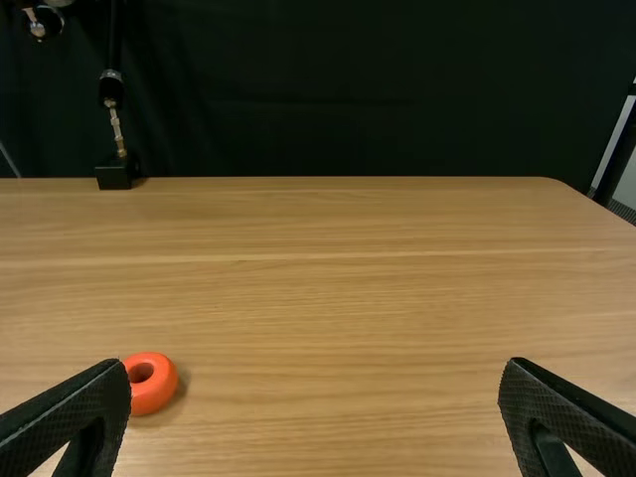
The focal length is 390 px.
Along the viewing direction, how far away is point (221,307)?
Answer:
13.6 inches or so.
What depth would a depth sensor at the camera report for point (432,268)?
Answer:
I'd estimate 16.0 inches.
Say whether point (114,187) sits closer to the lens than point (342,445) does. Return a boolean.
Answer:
False
